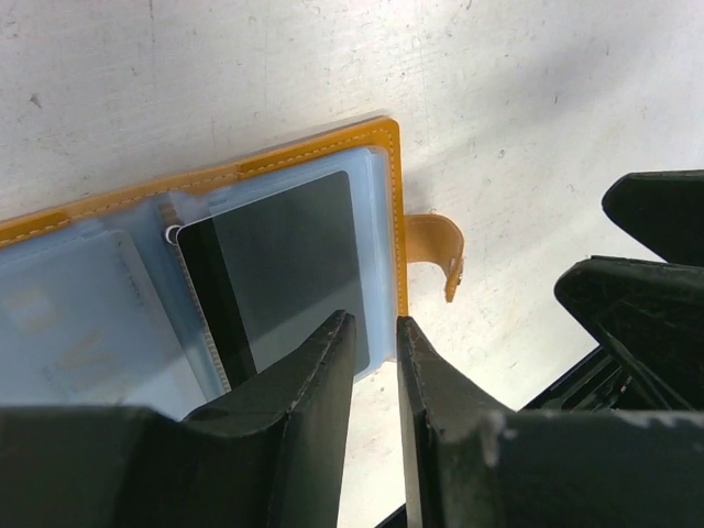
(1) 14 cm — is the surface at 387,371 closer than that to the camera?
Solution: No
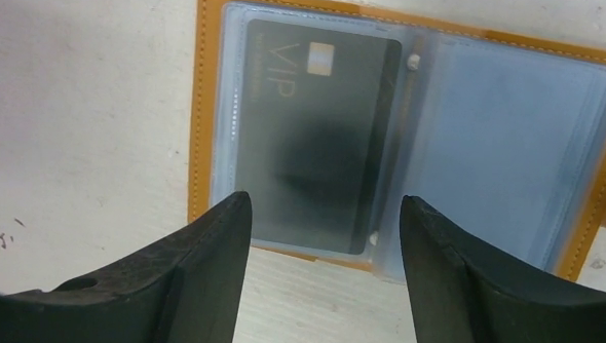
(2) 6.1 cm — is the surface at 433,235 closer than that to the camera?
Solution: No
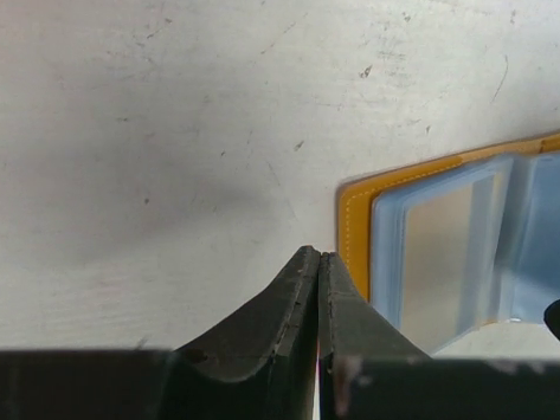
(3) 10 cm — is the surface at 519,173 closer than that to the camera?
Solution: No
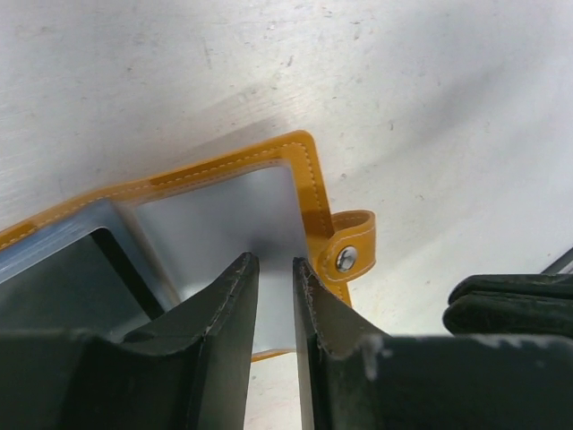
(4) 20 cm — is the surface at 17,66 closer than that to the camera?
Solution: Yes
